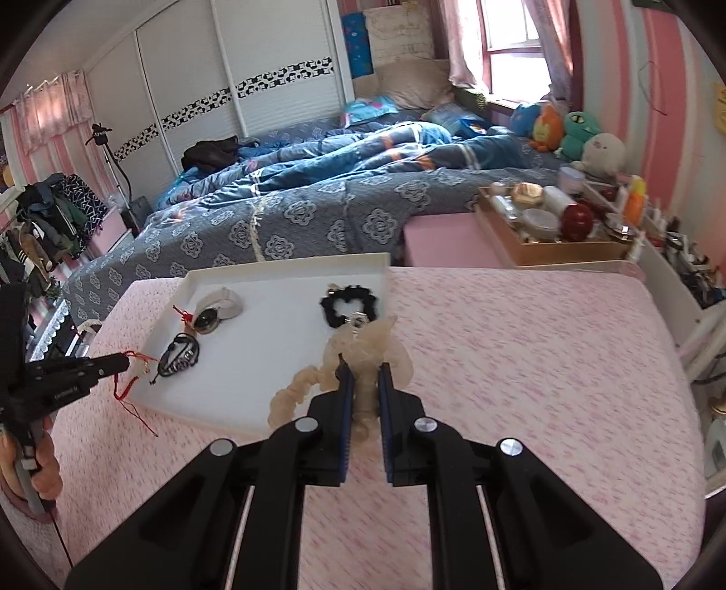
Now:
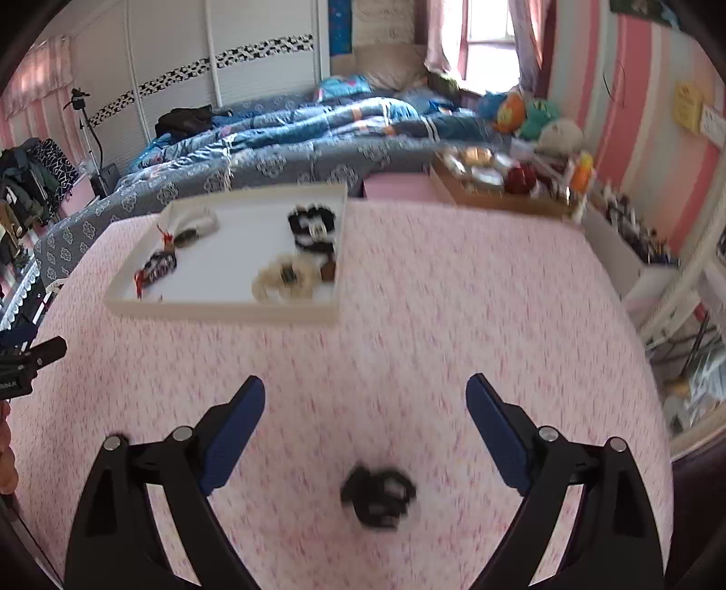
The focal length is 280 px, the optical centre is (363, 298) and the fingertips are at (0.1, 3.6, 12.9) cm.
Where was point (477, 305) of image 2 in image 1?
[540, 412]
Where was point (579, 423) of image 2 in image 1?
[627, 527]
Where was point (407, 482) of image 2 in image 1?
out of view
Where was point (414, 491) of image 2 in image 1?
out of view
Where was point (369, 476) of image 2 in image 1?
out of view
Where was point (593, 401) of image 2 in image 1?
[645, 500]
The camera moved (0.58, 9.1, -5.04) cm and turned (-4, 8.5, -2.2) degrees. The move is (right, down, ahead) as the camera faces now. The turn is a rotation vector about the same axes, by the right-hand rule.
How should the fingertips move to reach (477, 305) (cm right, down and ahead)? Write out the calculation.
In image 1: (540, 412)
Lens distortion: too large to triangulate
Depth by eye: about 29.0 cm
Right of the camera: about 12.5 cm
Down from the camera: about 0.8 cm
Offset = (right, down, depth) - fingertips = (12.5, 0.8, 29.0) - (0.1, 3.6, 12.9) = (12.4, -2.8, 16.1) cm
Between the fingers? no
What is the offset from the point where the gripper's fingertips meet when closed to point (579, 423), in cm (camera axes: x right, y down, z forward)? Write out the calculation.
In image 1: (627, 527)
Lens distortion: too large to triangulate
Depth by eye: about 19.1 cm
Right of the camera: about 21.1 cm
Down from the camera: about 12.2 cm
Offset = (right, down, depth) - fingertips = (21.1, 12.2, 19.1) - (0.1, 3.6, 12.9) = (21.0, 8.6, 6.2) cm
Between the fingers? no
